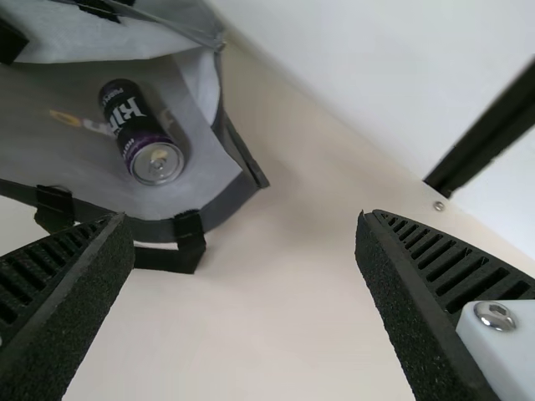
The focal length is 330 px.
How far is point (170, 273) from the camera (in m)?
0.361
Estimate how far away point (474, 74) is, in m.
0.309
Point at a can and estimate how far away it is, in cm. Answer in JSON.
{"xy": [138, 134], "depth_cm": 32.4}
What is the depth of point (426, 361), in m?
0.066
